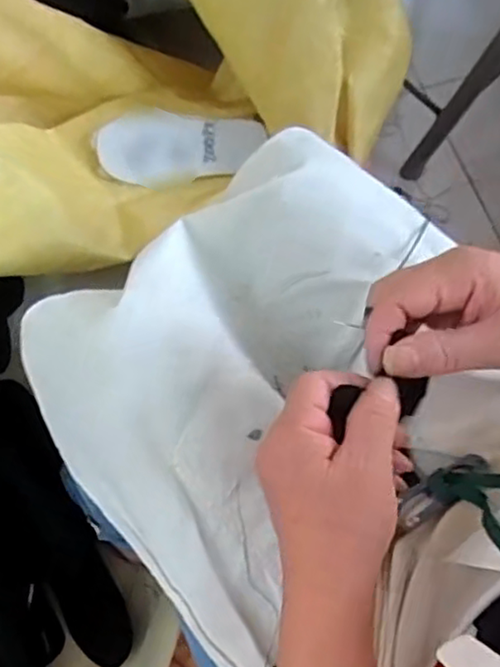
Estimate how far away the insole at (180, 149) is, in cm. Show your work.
Opposite edges: (96, 157), (265, 132)
Real span ≈ 19.9 cm
Apparent span = √((265 − 96)² + (157 − 132)²) = 171 px
Focal length ≈ 660 px
Depth = focal length × real span ÷ apparent span = 660 × 19.9 ÷ 171 = 76.8 cm
